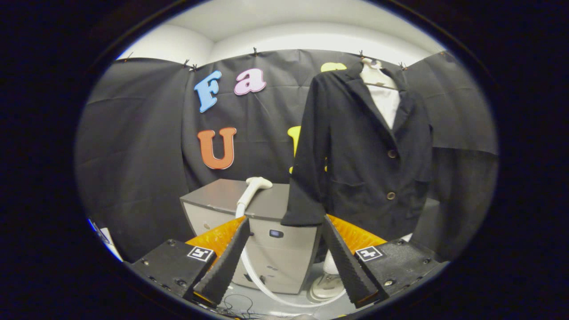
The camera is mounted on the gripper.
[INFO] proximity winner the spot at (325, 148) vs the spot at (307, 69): the spot at (325, 148)
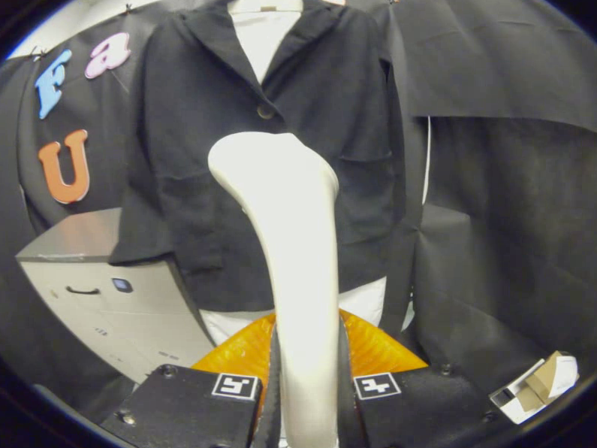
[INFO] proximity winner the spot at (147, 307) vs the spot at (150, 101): the spot at (150, 101)
